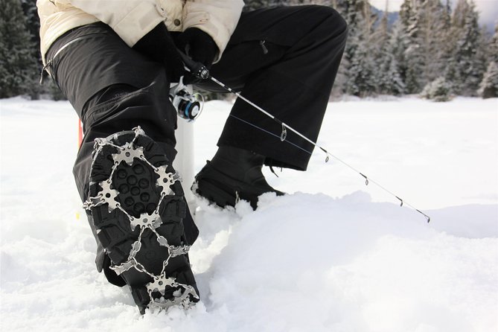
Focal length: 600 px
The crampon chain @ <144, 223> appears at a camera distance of 95.3 cm.
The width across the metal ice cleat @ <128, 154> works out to 4.9 cm.
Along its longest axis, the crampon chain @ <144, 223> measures 28.1 cm.
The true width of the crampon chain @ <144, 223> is 14.3 cm.
